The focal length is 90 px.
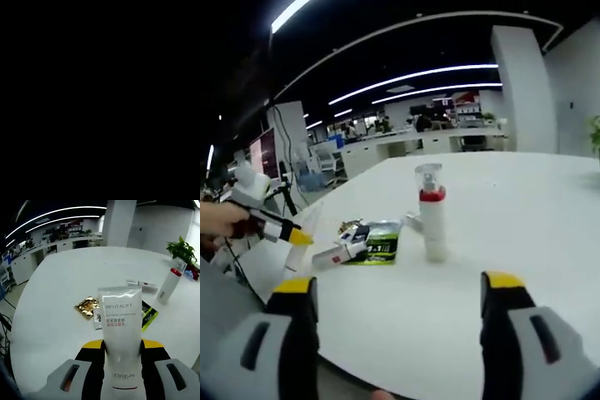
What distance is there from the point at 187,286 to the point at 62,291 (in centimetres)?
71.6

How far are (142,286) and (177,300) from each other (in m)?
0.182

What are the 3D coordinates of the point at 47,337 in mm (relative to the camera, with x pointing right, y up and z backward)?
(-136, -88, -180)

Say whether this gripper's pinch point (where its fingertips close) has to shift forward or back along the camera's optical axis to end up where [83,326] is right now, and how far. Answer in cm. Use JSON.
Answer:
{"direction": "forward", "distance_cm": 8.7}

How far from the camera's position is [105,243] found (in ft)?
7.602

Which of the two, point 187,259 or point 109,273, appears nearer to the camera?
point 109,273

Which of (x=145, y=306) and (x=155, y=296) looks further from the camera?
(x=155, y=296)

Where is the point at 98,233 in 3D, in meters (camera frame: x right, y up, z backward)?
(-0.327, 3.499, -3.769)

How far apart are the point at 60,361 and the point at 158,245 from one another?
9.648 ft

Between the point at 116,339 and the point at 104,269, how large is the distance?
1.285ft

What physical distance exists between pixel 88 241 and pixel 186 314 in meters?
3.159

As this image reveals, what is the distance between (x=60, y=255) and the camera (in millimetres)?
675

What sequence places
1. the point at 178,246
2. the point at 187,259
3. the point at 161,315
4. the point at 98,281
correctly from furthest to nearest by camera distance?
the point at 178,246 > the point at 187,259 > the point at 98,281 > the point at 161,315

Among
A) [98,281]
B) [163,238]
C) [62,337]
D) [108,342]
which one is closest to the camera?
[108,342]

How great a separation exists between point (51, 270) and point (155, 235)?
2.851m

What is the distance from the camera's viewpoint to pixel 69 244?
1.712m

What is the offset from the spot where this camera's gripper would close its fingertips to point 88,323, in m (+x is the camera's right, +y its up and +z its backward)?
(-0.055, -0.004, -0.091)

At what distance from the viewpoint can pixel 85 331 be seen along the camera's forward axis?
0.641 feet

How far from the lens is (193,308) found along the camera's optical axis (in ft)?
0.753

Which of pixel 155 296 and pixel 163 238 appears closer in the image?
pixel 155 296

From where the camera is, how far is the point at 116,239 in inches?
87.33

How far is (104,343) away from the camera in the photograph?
10.0cm

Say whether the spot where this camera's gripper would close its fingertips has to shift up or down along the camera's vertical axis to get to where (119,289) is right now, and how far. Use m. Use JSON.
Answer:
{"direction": "up", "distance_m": 0.064}

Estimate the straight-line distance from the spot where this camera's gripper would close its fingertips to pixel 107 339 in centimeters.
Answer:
3.5

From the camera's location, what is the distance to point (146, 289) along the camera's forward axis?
29.0cm

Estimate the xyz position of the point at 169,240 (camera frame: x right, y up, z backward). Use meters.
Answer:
(1.705, 1.667, -1.410)

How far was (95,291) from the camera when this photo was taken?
297mm
